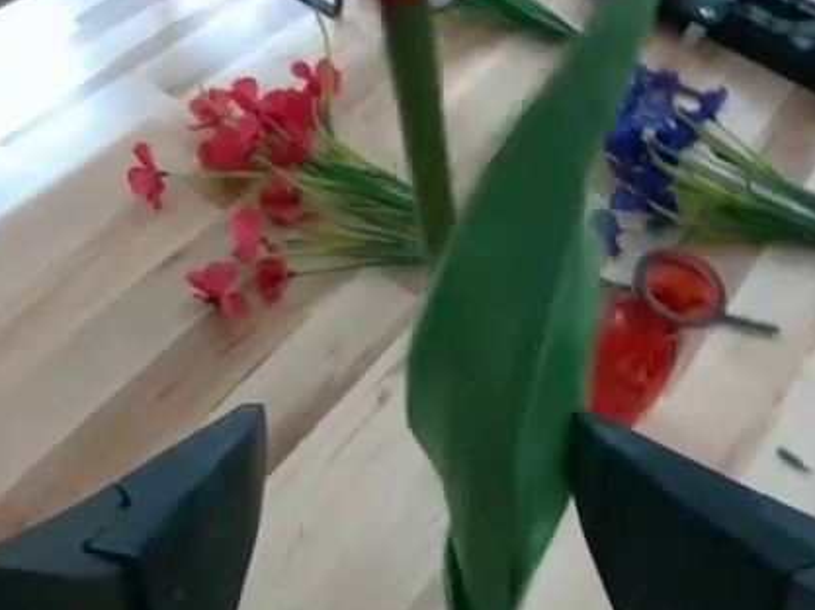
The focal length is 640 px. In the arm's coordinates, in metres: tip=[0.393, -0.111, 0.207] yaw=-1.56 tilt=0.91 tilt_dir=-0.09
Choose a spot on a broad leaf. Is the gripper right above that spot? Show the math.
Broad leaf: at (507, 325)
Going straight down, the gripper lands at: (428, 441)
Offset right in the picture ≈ 0.007 m
Offset up in the picture ≈ 0.009 m
Picture right, in the arm's axes = (cos(yaw), sin(yaw)) = (cos(-1.56), sin(-1.56)) = (0.011, -1.000)
Picture up, in the arm's axes = (-sin(yaw), cos(yaw)) = (1.000, 0.011)
Move = offset right × picture right + offset up × picture up = 0.007 × (0.011, -1.000) + 0.009 × (1.000, 0.011) = (0.009, -0.007) m
Target = tip + move = (0.393, -0.111) + (0.009, -0.007) = (0.402, -0.118) m
Length of the move = √(0.009² + (-0.007)²) = 0.011 m
Lined up (within 0.02 m)? 0.011 < 0.02, so yes
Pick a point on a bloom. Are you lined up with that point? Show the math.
Bloom: at (145, 176)
Going straight down, the gripper lands at: (428, 441)
Offset right in the picture ≈ -0.118 m
Offset up in the picture ≈ 0.222 m
Picture right, in the arm's axes = (cos(yaw), sin(yaw)) = (cos(-1.56), sin(-1.56)) = (0.011, -1.000)
Picture up, in the arm's axes = (-sin(yaw), cos(yaw)) = (1.000, 0.011)
Move = offset right × picture right + offset up × picture up = -0.118 × (0.011, -1.000) + 0.222 × (1.000, 0.011) = (0.221, 0.120) m
Target = tip + move = (0.393, -0.111) + (0.221, 0.120) = (0.614, 0.009) m
Length of the move = √(0.221² + 0.120²) = 0.251 m
Lined up (within 0.02 m)? 0.251 ≥ 0.02, so no
